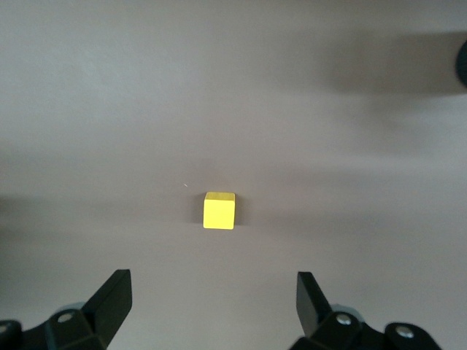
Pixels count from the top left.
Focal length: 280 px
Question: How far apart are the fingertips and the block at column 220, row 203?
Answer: 288 millimeters

